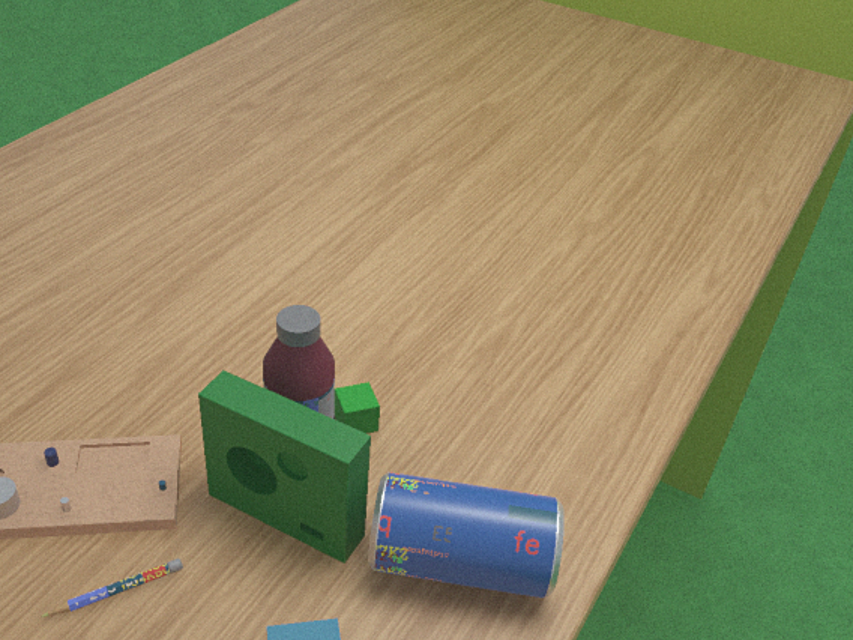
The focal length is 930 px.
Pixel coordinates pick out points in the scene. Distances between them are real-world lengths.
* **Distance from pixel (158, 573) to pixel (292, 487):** 10.6 centimeters
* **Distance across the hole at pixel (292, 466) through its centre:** 2.4 centimeters
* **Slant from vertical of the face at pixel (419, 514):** 65°
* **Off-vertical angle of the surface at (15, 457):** 90°
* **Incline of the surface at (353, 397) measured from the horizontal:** 0°
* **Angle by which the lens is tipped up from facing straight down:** 51°
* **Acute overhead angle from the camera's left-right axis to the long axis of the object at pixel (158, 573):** 30°
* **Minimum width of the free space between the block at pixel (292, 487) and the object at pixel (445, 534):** 0.8 centimeters
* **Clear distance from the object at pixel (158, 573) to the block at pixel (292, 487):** 5.8 centimeters
